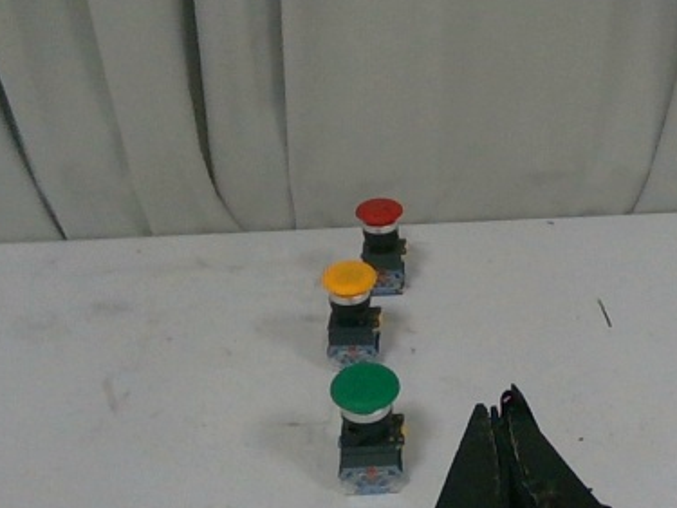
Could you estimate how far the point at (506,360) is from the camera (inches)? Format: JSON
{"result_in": 20.5}
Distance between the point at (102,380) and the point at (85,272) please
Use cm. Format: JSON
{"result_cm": 16.5}
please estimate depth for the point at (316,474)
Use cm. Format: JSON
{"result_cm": 44.5}
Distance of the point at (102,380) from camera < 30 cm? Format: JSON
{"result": false}
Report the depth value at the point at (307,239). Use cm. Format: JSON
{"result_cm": 69.8}
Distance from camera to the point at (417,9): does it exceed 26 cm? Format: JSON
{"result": true}
